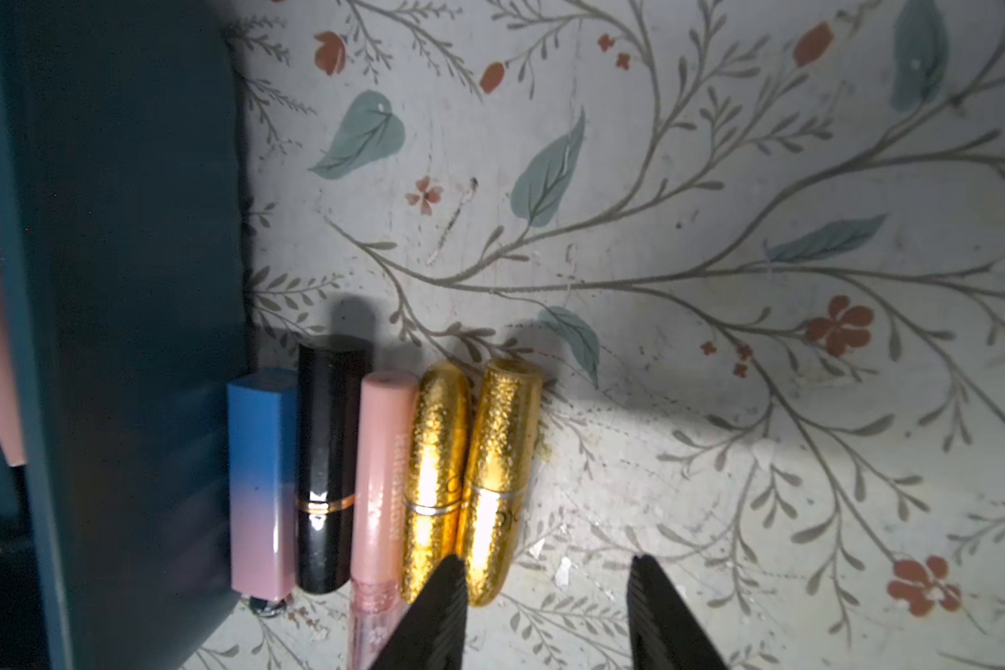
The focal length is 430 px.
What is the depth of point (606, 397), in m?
0.135
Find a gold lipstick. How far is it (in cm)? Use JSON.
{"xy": [505, 429], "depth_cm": 12.6}
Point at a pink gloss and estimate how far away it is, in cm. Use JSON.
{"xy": [389, 389], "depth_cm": 13.3}
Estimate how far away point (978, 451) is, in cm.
11.8
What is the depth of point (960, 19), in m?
0.104
